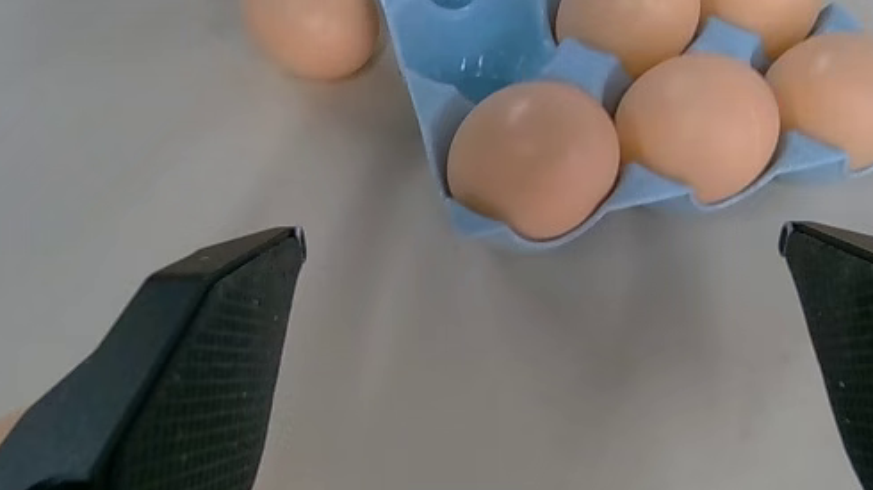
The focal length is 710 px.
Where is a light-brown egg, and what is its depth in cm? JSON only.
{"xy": [697, 120], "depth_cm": 18.3}
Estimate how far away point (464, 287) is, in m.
0.186
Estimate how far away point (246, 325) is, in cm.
8.1
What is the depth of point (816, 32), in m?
0.225
